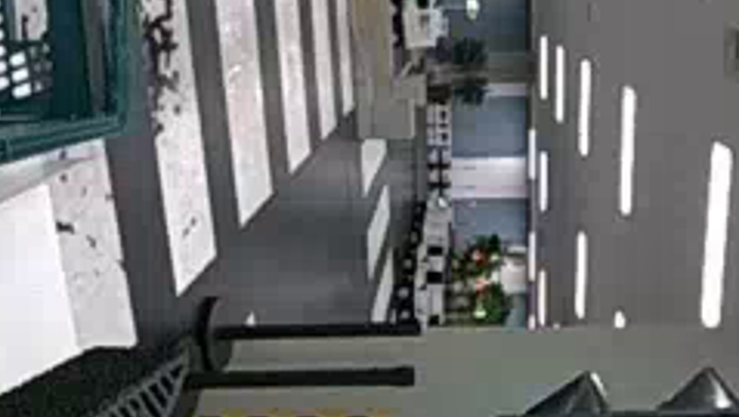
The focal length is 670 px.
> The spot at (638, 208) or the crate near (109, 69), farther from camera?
the spot at (638, 208)
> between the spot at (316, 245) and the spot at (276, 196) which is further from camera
the spot at (316, 245)
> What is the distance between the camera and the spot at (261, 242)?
3.59m
